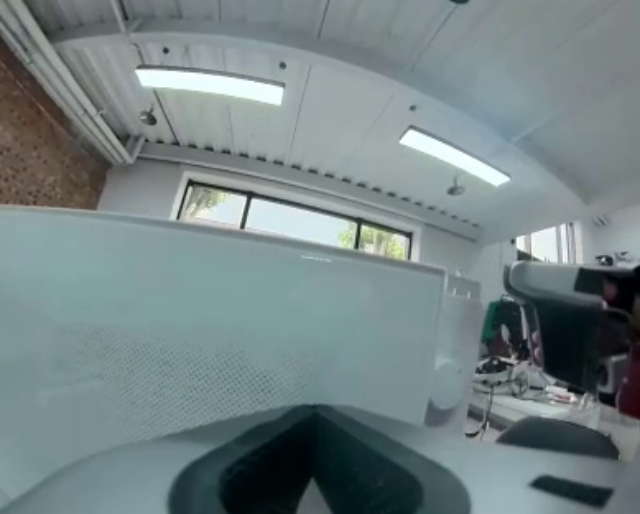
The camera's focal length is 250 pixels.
Query: Depth-wise, which is further back, pixel (482, 221) or pixel (505, 168)? Reply in plain English.
Result: It would be pixel (482, 221).
Query: Tell me how far into the scene pixel (500, 262) sits, measured from the camera. Reply in plain English.
Result: 396 centimeters or so.
Query: Estimate depth: pixel (499, 297). Reply in plain English.
Result: Close to 380 centimeters.
